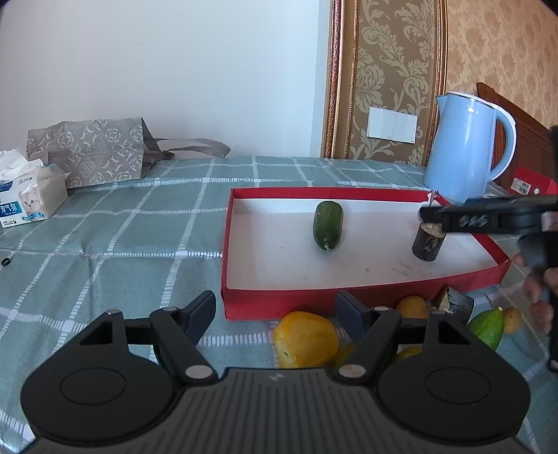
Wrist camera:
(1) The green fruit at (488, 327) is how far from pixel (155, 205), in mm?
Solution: 405 millimeters
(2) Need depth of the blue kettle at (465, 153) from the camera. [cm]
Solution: 42.0 centimeters
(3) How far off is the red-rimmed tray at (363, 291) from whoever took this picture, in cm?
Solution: 18.1 centimeters
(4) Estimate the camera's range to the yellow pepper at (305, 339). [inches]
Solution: 6.0 inches
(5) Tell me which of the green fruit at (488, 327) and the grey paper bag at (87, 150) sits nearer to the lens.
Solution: The green fruit
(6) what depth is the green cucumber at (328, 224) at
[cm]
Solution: 26.7 centimeters
